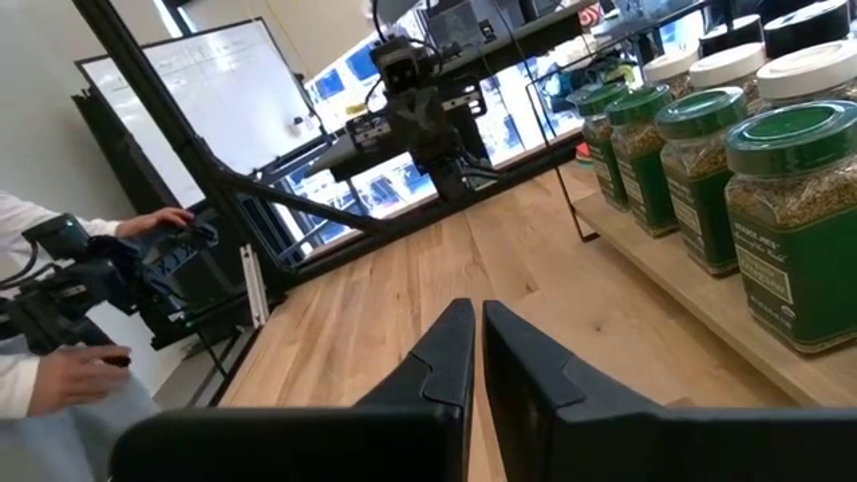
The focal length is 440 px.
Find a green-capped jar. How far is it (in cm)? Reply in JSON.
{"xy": [793, 146], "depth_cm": 17.0}
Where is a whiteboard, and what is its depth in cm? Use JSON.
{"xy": [224, 72], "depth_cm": 291.2}
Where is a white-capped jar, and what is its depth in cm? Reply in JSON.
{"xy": [808, 75], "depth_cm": 21.1}
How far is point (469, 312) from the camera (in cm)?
9.7
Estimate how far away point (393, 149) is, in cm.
58.7
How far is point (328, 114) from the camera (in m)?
3.422
